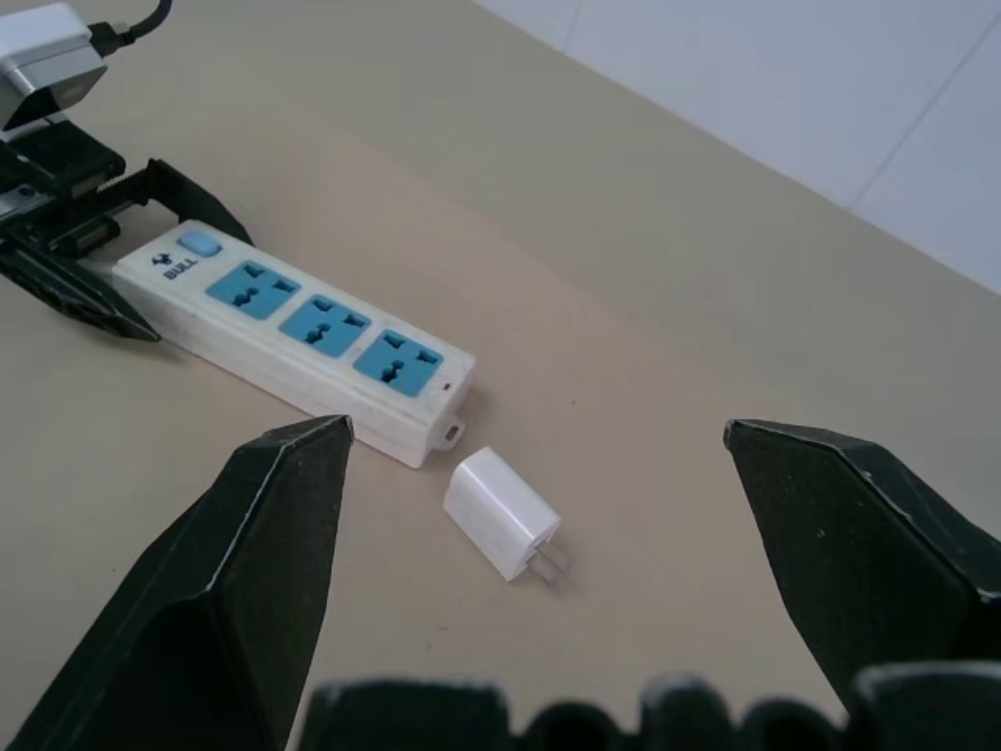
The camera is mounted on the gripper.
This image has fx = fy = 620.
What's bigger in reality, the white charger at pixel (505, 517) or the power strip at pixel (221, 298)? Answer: the power strip
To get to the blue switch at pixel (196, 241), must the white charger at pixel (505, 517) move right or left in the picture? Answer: left
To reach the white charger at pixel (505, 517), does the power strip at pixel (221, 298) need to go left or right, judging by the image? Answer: right
